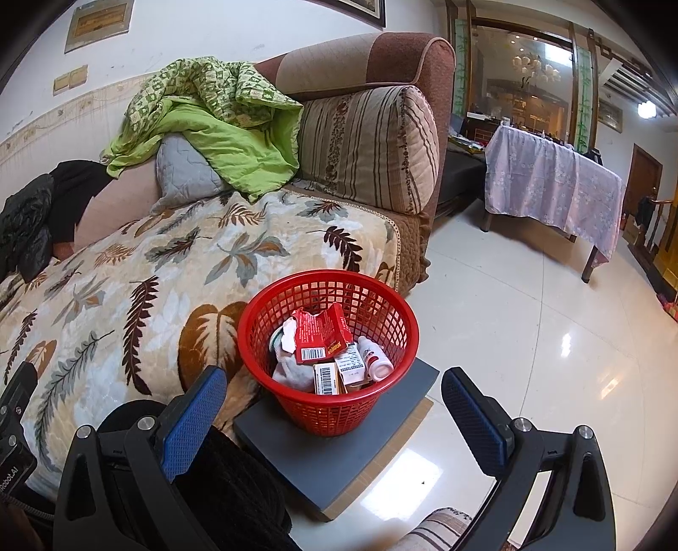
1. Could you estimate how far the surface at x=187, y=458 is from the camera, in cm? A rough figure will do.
7 cm
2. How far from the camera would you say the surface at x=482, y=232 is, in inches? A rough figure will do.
61 in
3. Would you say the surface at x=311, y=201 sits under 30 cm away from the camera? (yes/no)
no
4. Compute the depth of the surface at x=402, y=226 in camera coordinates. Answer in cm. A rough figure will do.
57 cm
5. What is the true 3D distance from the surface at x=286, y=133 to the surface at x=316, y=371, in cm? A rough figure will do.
80 cm
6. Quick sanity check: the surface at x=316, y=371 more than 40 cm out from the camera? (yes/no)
no
